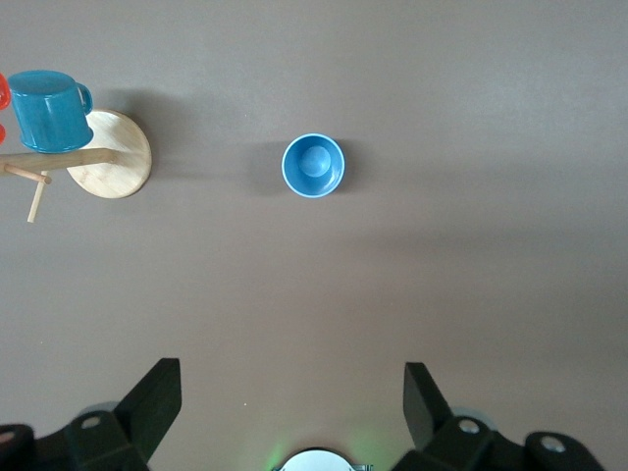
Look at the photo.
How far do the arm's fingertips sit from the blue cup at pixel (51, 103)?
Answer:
421 mm
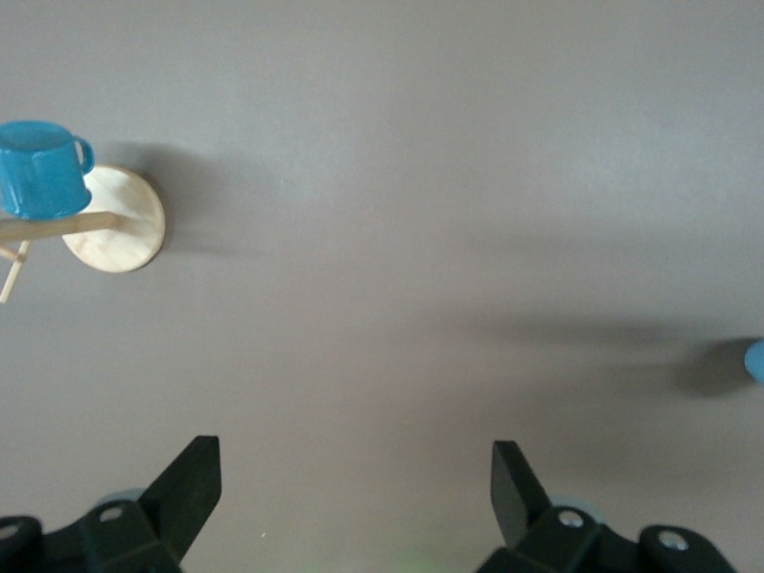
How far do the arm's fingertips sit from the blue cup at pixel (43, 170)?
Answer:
423 mm
